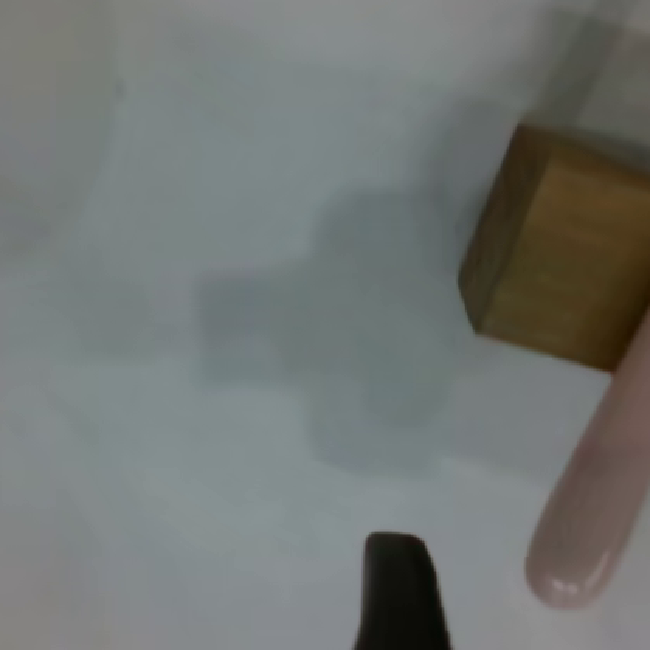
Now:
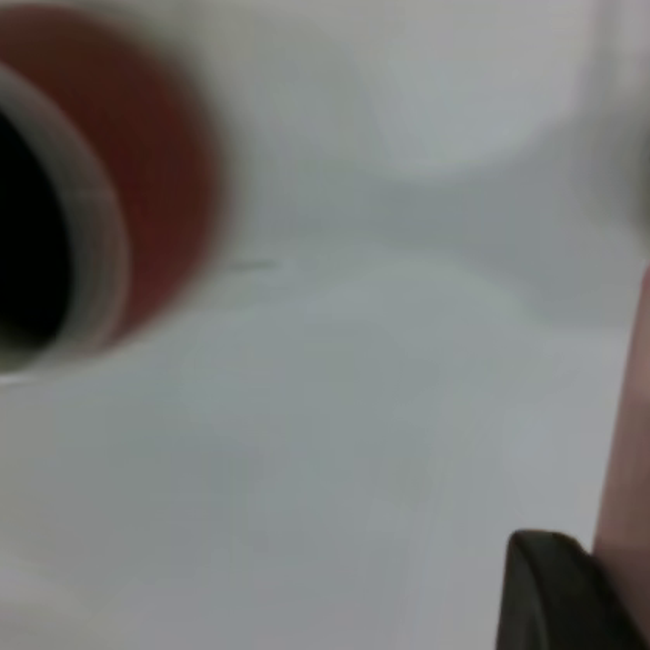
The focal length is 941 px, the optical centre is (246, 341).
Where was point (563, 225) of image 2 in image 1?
[335, 241]
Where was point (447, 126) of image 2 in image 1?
[188, 57]
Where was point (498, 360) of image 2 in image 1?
[219, 414]
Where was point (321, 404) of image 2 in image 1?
out of view
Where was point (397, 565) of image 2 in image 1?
out of view
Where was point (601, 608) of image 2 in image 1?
on the gripper
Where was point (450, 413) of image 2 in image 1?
[143, 475]
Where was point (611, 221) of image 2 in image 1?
[401, 246]
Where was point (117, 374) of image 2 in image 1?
out of view
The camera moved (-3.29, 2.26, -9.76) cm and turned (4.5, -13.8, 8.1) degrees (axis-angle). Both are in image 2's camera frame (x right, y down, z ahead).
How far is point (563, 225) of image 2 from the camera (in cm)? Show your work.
Match in image 1: (335, 241)
Lens distortion: small
With the camera's turn undone = (335, 241) rotated by (-4.5, 13.8, -8.1) degrees = (561, 284)
Parallax in y = 284 - 225 = 59 px
Pixels from centre = 284 - 341 = -57 px
Depth = (focal length * move down - pixels from centre * move ahead) / parallax = (941 * 2.26 - (-57) * (-9.76)) / 59 = (2126.66 - 556.32) / 59 = 1570.34 / 59 = 26.6 cm
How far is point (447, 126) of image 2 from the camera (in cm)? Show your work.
Match in image 1: (188, 57)
Lens distortion: small
With the camera's turn undone = (188, 57) rotated by (-4.5, 13.8, -8.1) degrees = (381, 129)
Parallax in x = 381 - 447 = -66 px
Pixels from centre = 381 - 246 = 135 px
Depth = (focal length * move right - pixels from centre * move ahead) / parallax = (941 * (-3.29) - 135 * (-9.76)) / (-66) = (-3095.89 - (-1317.6)) / (-66) = -1778.29 / (-66) = 26.9 cm
